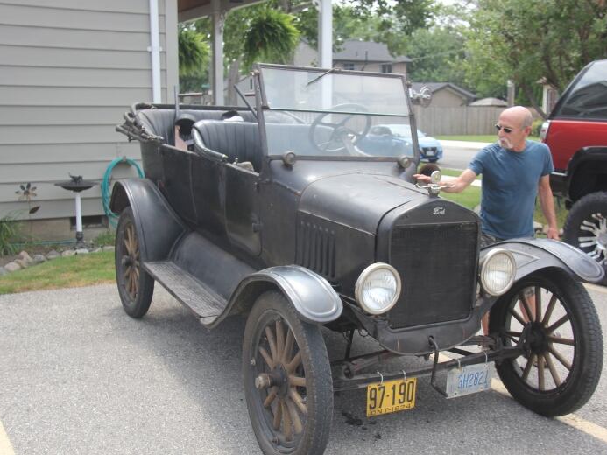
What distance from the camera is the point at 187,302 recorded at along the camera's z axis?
4153 millimetres

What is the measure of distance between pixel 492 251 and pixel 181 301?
1.98 metres

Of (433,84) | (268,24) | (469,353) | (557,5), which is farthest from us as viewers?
(433,84)

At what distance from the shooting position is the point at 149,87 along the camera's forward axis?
8.18m

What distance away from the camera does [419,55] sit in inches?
3112

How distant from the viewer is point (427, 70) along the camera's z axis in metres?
78.2

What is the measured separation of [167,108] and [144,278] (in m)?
2.00

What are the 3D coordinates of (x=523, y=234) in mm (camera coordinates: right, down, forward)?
(1479, 44, 4337)

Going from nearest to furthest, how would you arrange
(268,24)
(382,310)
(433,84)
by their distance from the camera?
(382,310), (268,24), (433,84)

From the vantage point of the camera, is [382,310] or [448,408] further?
[448,408]

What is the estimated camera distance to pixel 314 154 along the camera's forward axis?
4050mm

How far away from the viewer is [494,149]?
4235mm

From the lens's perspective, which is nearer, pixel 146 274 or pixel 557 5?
pixel 146 274

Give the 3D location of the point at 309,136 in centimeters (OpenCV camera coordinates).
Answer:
(4, -57, 411)

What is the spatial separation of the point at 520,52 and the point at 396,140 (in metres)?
7.49

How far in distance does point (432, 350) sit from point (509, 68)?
31.2ft

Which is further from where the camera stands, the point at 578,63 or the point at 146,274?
the point at 578,63

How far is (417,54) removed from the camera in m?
79.0

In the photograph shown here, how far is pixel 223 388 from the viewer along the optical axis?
159 inches

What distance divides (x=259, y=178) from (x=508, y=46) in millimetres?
8339

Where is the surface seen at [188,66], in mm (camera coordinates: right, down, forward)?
(-2595, -3635, 14699)

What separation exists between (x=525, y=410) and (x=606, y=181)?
366 cm

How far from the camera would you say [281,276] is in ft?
10.3
